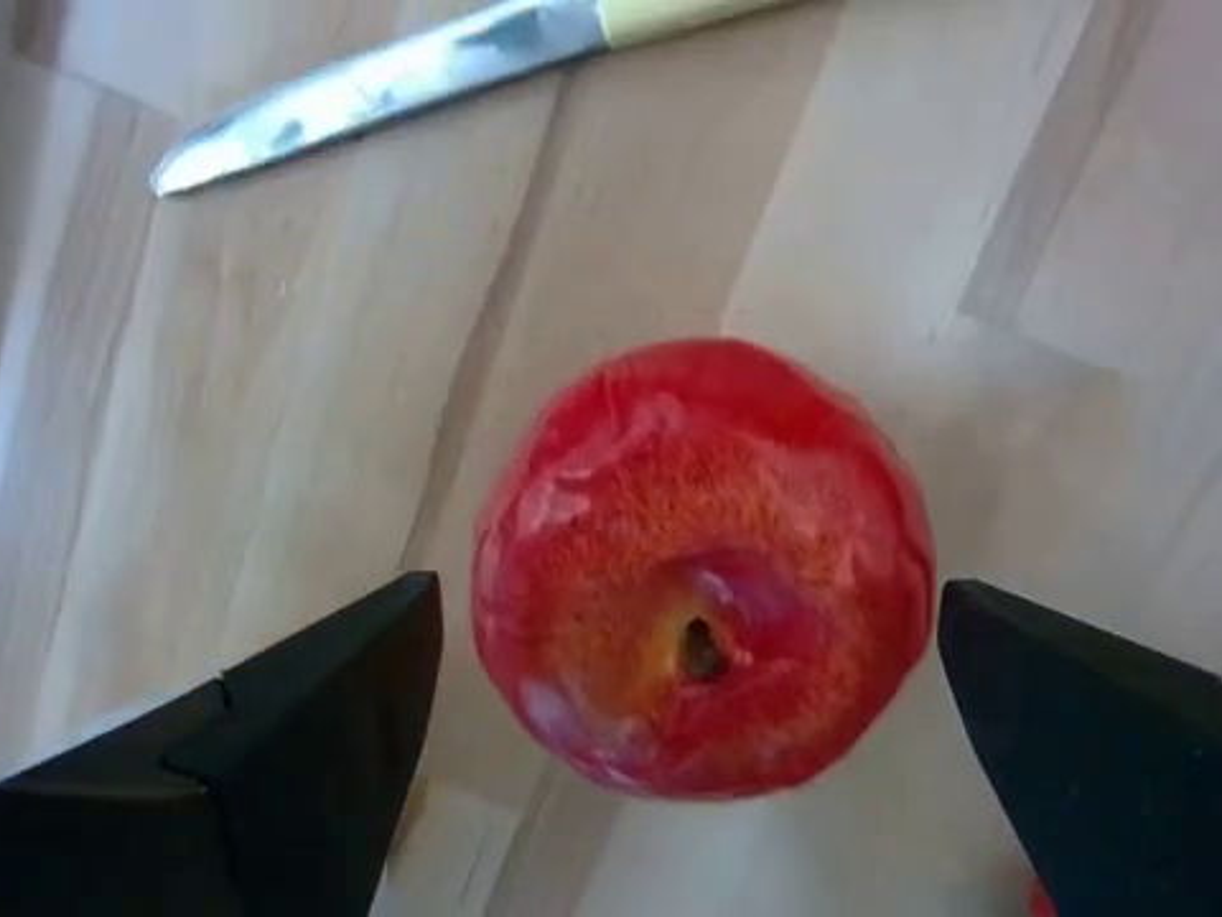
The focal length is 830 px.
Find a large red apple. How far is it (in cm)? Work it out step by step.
Pixel: (703, 589)
Edge pixels: (569, 760), (834, 392)
Apparent size = sqrt((834 - 569)^2 + (760 - 392)^2) = 453 px
Real size ≈ 6.9 cm
Depth = focal length * real size / apparent size = 830 * 6.9 / 453 = 12.6 cm
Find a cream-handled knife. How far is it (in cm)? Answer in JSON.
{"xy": [528, 42], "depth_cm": 16.9}
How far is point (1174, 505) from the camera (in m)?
0.169
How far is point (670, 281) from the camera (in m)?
0.176
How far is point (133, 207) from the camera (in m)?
0.191
